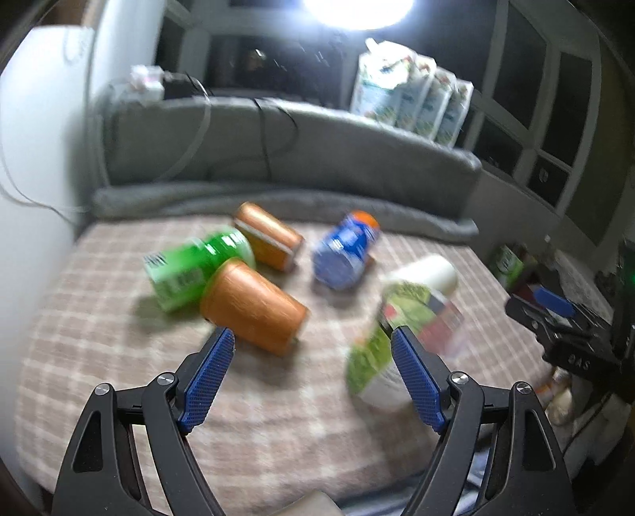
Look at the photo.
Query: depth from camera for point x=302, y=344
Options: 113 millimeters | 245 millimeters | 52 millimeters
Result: 245 millimeters
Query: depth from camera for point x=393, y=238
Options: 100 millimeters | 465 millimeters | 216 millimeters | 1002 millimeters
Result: 465 millimeters
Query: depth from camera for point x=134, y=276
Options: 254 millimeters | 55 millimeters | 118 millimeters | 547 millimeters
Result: 254 millimeters
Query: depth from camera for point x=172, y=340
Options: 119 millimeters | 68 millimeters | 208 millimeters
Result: 208 millimeters
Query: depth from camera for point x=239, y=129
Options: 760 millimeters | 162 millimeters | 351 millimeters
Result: 351 millimeters
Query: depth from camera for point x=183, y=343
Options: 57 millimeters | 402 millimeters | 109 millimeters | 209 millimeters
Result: 209 millimeters
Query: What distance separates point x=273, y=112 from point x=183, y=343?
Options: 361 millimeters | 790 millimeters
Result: 361 millimeters
